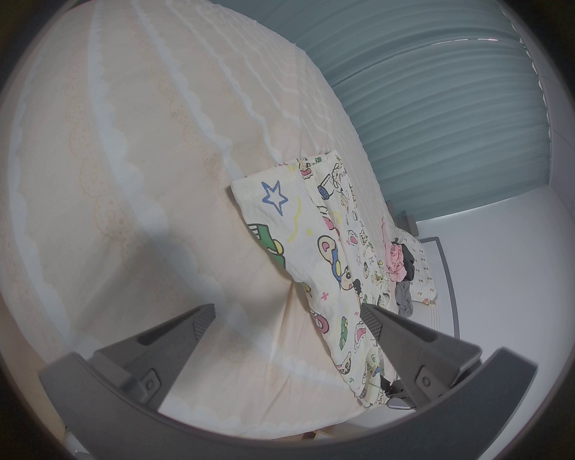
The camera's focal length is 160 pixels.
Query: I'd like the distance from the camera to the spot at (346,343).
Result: 19.3 centimetres
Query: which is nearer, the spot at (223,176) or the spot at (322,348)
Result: the spot at (223,176)
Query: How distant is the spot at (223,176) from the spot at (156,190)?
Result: 5.3 centimetres
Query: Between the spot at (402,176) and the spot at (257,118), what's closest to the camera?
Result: the spot at (257,118)
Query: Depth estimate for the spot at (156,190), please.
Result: 7.6 centimetres
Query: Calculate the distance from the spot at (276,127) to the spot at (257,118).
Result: 3.2 centimetres
